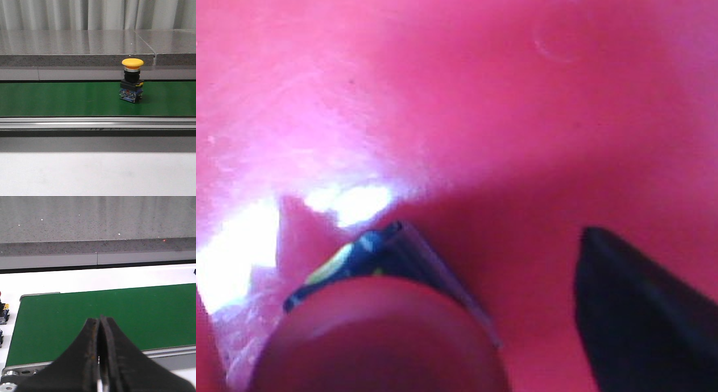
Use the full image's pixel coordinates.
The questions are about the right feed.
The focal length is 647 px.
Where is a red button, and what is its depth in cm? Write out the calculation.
Position in the image: (377, 370)
Endpoints: (259, 358), (500, 358)
Span in the image = 500 - 259 = 241 px
Actual span ≈ 3.3 cm
Depth = focal length · actual span / span in the image = 647 · 3.3 / 241 = 8.9 cm
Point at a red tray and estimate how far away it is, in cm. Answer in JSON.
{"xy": [416, 8], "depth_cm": 17.0}
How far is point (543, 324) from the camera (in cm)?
16.2
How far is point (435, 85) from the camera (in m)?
0.168
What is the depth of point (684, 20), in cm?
16.4
